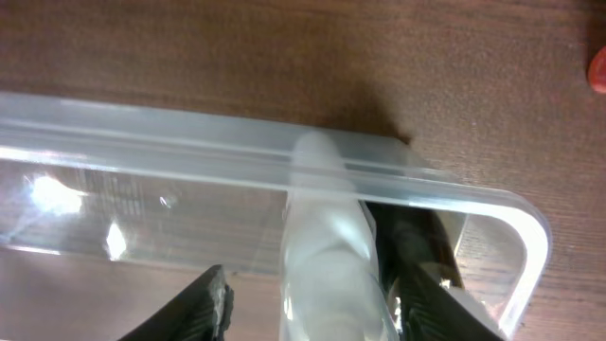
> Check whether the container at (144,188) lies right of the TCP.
No.
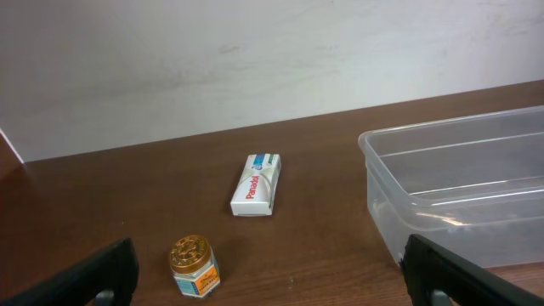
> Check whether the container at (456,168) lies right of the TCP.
Yes.
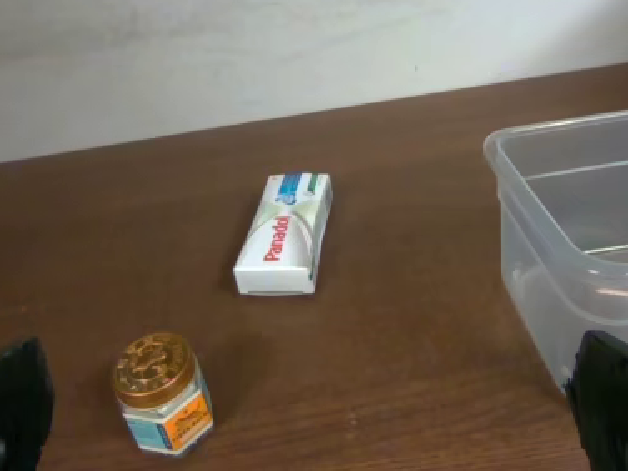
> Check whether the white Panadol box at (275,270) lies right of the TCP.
No.
